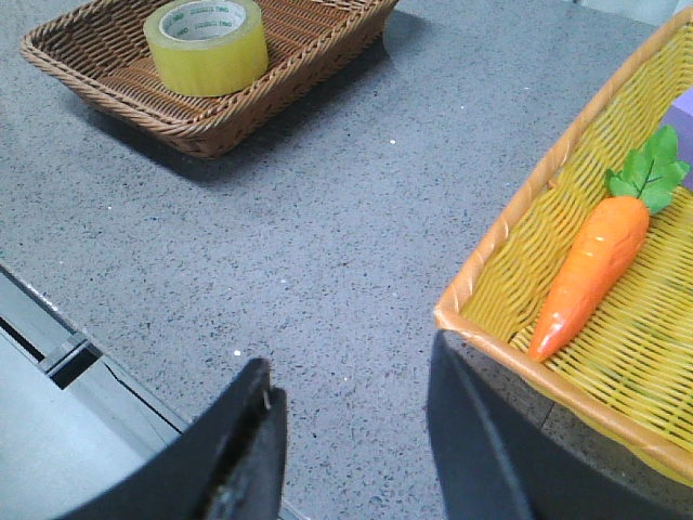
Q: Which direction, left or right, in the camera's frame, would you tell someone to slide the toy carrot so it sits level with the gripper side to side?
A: Left.
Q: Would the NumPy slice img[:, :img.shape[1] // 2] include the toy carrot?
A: No.
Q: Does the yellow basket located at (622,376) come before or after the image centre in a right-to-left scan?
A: Before.
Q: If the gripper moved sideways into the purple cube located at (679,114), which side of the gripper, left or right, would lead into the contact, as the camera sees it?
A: Right.
